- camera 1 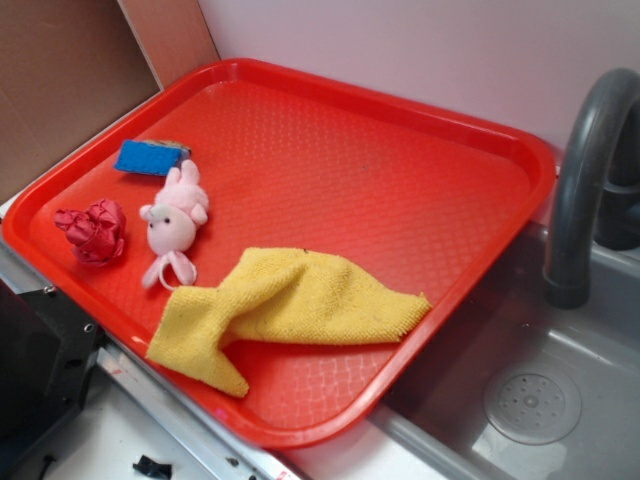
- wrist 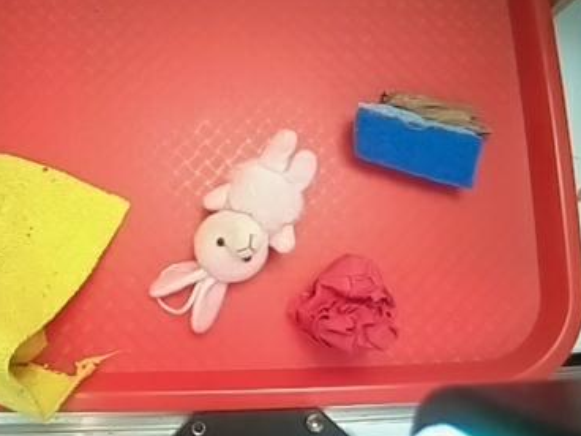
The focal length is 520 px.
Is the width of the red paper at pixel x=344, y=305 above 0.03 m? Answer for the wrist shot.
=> yes
